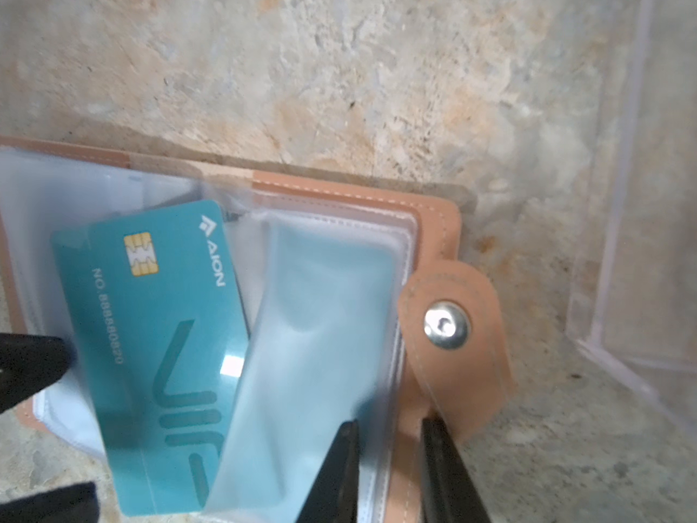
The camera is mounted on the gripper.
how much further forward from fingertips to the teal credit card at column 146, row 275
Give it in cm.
Around 3.3 centimeters.

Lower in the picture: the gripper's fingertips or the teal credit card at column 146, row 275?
The gripper's fingertips.

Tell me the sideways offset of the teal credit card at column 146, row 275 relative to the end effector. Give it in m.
Left by 0.078 meters.

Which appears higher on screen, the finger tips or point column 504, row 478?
The finger tips.

